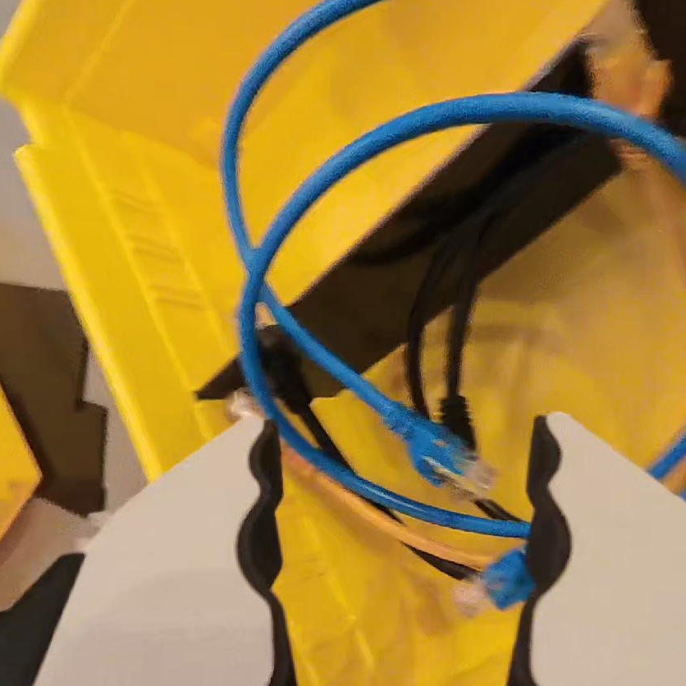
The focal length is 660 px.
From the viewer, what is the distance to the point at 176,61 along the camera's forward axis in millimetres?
309

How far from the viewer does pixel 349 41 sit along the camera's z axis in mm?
314

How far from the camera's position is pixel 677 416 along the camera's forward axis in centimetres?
21.2

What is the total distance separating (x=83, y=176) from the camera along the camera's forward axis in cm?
28.3

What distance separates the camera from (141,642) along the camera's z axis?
0.074 meters

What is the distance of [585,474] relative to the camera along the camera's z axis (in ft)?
0.331

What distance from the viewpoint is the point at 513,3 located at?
27.0 cm

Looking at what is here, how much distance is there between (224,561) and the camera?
0.087 meters

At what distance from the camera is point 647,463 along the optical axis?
0.216 meters
